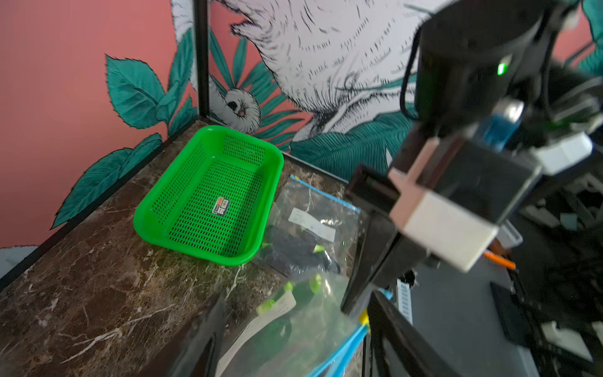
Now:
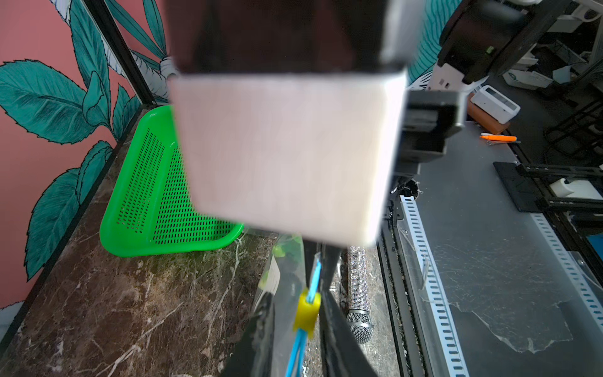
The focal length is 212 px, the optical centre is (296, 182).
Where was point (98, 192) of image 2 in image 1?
[138, 174]
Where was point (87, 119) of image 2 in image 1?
[155, 114]
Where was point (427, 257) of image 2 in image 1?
hidden
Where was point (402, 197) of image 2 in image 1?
[399, 281]
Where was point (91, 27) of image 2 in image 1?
[191, 50]
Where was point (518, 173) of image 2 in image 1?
[512, 301]
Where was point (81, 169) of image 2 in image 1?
[133, 150]
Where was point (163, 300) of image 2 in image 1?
[158, 295]
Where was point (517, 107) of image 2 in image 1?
[520, 238]
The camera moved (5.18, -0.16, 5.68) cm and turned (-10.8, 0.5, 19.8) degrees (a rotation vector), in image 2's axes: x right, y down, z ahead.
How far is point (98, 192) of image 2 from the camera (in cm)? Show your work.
Same point in image 1: (138, 174)
Lens distortion: small
Without the rotation = (138, 174) rotated by (10.8, -0.5, -19.8) degrees = (135, 189)
Disparity in x = 135 - 98 = 37 px
Pixels from centre = 135 - 296 = -161 px
Depth = (focal length * move right - pixels from centre * move ahead) / disparity = (212 * 5.18 - (-161) * 5.68) / 37 = (1098.16 - (-914.48)) / 37 = 2012.64 / 37 = 54.4 cm
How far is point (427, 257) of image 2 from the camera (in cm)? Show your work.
Same point in image 1: hidden, so can't triangulate
Depth ≈ 50.8 cm
